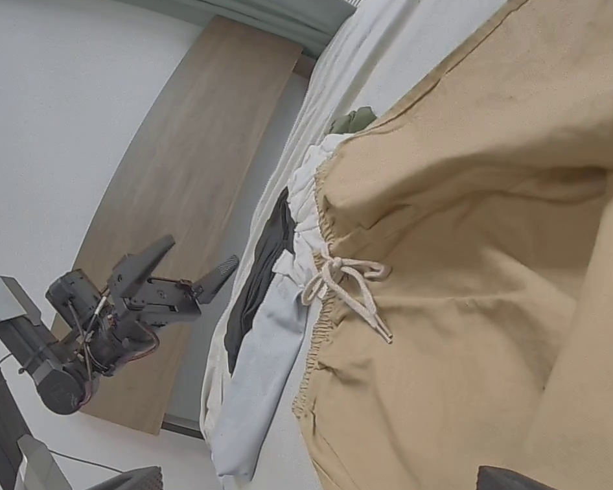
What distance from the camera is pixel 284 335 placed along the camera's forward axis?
432 mm

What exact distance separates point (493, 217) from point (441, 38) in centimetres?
29.8

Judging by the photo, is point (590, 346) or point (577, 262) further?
point (577, 262)

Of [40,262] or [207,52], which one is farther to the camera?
[207,52]

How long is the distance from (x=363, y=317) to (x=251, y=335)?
0.295 m

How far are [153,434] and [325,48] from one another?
1503 mm

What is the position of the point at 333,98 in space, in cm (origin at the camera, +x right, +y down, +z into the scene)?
(5.9, -33.5, 74.8)

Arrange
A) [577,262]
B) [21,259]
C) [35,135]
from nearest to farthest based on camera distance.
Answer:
[577,262]
[21,259]
[35,135]

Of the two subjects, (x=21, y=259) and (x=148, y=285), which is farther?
(x=21, y=259)

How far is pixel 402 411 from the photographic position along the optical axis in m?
0.189

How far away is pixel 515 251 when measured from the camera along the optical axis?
6.22 inches

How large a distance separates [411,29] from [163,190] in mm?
829

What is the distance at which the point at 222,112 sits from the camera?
1.148m

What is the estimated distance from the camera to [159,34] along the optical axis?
4.090 ft

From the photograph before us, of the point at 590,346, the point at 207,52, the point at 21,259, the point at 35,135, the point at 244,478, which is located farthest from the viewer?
the point at 207,52

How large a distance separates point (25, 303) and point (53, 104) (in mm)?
1051

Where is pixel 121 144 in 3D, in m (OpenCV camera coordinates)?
(-0.628, -0.358, 1.070)

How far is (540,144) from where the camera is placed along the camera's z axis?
119mm

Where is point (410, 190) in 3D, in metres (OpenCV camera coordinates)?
(0.062, -0.034, 0.198)

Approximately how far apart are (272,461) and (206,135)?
1.032 m

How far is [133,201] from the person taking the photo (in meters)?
0.978

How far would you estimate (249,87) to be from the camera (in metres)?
1.210

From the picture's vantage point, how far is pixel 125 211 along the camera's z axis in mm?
962
